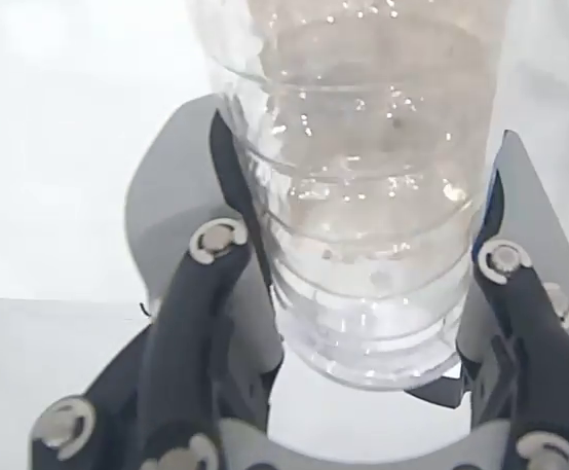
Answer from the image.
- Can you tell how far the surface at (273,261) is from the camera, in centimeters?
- About 11.1 centimeters from the camera.
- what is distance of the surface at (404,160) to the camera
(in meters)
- It's 0.083 meters away.
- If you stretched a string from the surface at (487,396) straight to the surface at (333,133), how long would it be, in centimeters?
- I get 5.2 centimeters.
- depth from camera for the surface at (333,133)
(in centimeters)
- It's 8.1 centimeters away.
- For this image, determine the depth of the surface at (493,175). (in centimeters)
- About 10.3 centimeters.
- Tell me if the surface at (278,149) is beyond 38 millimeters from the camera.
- Yes
